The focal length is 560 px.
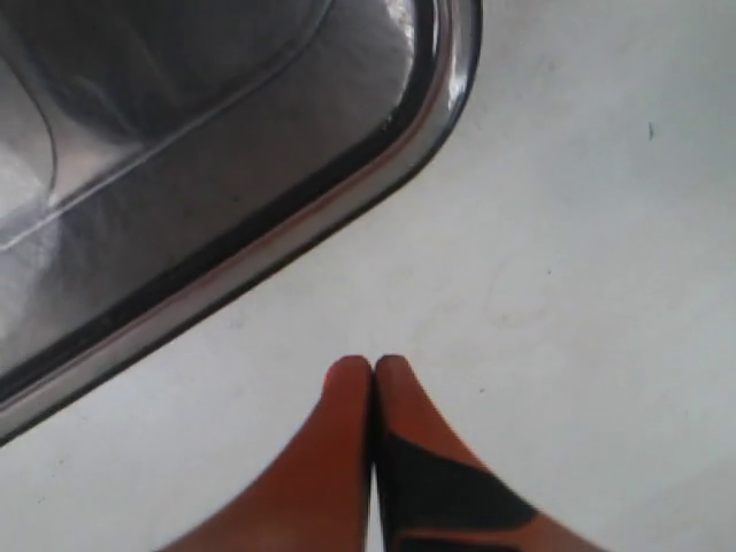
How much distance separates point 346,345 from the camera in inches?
8.22

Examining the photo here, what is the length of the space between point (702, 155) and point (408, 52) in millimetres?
104

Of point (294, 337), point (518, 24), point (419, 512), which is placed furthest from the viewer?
point (294, 337)

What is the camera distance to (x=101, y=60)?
186 millimetres

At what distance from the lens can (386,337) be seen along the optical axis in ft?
0.682

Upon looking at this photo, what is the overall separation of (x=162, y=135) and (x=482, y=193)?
11.0 centimetres

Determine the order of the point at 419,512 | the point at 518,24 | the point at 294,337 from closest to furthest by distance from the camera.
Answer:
the point at 419,512
the point at 518,24
the point at 294,337

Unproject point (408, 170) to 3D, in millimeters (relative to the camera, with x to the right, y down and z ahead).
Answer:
(15, -27, 194)

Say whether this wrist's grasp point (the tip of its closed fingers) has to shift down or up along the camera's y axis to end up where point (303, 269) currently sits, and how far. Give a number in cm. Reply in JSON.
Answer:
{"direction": "up", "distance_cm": 2.5}

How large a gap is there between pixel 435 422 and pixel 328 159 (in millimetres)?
122

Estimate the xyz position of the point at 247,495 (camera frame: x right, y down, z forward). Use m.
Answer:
(-0.014, 0.030, 0.069)

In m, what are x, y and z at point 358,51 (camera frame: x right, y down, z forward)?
(-0.003, -0.065, 0.185)

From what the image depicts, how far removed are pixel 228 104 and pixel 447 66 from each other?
0.074 m

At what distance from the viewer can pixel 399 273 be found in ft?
0.663

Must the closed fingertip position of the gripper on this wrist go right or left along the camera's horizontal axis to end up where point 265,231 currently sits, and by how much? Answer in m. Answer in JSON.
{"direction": "left", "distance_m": 0.037}

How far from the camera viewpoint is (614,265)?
201mm

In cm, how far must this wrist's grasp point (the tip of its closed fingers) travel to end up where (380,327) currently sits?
8.8

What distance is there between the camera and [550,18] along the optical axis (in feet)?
0.597

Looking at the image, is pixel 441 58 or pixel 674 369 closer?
pixel 441 58

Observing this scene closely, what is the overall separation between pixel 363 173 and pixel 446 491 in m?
0.136

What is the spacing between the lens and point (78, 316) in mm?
207

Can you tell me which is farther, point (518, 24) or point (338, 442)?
point (518, 24)

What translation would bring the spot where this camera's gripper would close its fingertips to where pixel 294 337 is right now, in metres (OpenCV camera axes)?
(-0.028, 0.000, 0.089)

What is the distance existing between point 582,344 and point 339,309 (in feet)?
0.293

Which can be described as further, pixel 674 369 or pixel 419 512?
pixel 674 369

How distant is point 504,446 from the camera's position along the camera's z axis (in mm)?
217

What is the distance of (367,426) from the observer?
9.1cm
